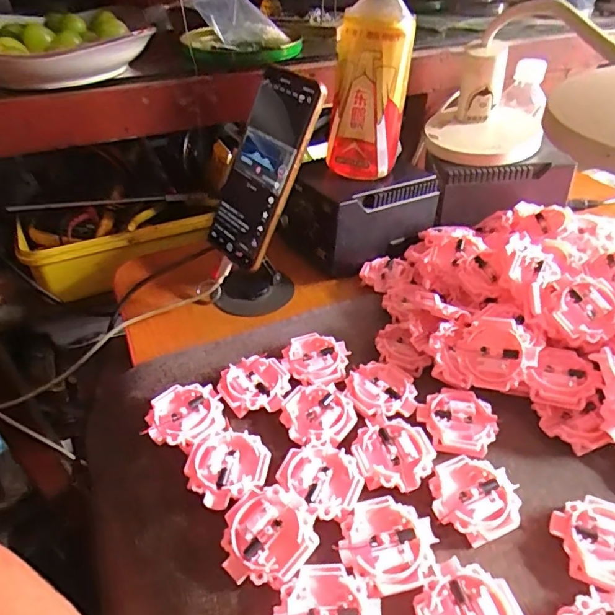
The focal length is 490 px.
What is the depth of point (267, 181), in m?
0.42
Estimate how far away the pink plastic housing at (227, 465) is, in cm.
32.5
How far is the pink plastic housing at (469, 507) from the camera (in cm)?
31.0
